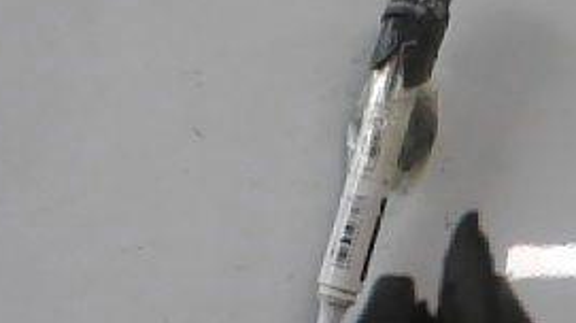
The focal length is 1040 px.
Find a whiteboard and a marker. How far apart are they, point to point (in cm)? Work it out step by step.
Whiteboard: at (43, 32), depth ≈ 37.4 cm
Marker: at (377, 171), depth ≈ 34.1 cm
Gap across the image ≈ 13.0 cm
Depth gap = 37.4 - 34.1 = 3.3 cm
Total distance = √(gap across the image² + depth gap²) = √(13.0² + 3.3²) = 13.4 cm
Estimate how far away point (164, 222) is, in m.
0.360
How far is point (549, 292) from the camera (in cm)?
35.4
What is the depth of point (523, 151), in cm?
36.5
